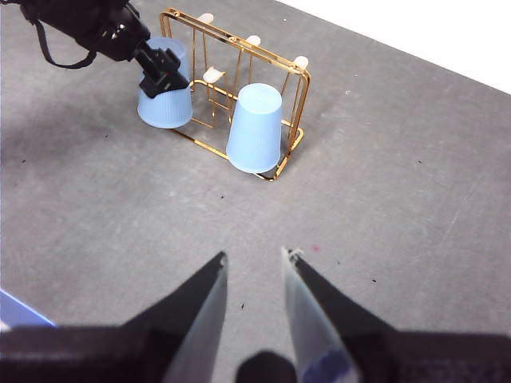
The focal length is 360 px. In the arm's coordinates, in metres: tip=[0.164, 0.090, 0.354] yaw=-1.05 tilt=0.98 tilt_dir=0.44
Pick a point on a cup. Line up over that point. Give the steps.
Cup: pixel (252, 151)
Spot straight below the gripper: (218, 381)
Error right in the image ≈ 0.021 m
Error up in the image ≈ 0.267 m
Image right, in the arm's axes = (cos(yaw), sin(yaw)) = (cos(-1.05), sin(-1.05)) = (0.498, -0.867)
Image up, in the arm's axes = (-sin(yaw), cos(yaw)) = (0.867, 0.498)
Move = error right × image right + error up × image up = 0.021 × (0.498, -0.867) + 0.267 × (0.867, 0.498) = (0.242, 0.115) m
New position = tip + move = (0.164, 0.090) + (0.242, 0.115) = (0.406, 0.205) m
Length of the move = √(0.242² + 0.115²) = 0.268 m
Lined up already (within 0.02 m)? 0.268 ≥ 0.02, so no
